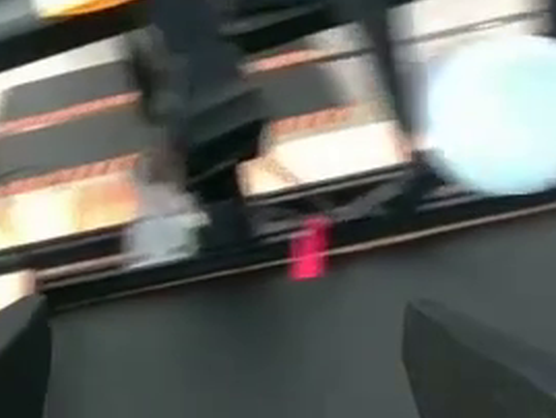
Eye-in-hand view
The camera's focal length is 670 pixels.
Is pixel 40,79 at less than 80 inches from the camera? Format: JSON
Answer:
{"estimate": false}
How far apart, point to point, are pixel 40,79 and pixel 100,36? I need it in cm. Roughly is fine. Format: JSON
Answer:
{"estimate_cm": 252}
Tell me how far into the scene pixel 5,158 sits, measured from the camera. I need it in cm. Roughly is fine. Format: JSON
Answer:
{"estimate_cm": 250}
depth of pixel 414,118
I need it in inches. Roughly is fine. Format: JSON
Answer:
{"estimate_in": 7}
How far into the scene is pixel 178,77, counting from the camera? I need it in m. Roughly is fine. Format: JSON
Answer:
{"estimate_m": 0.46}
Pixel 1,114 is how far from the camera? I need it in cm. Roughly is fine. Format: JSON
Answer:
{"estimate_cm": 284}
